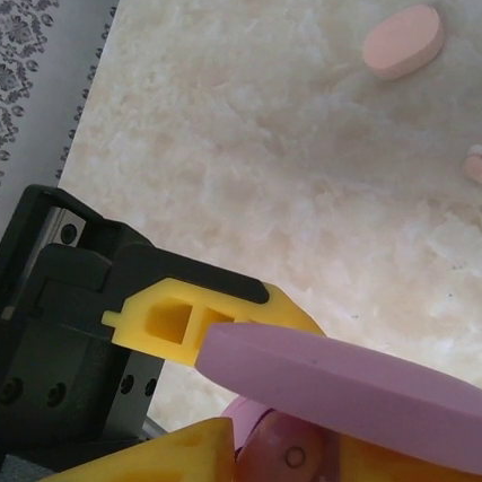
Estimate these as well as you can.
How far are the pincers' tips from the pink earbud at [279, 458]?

6 mm.

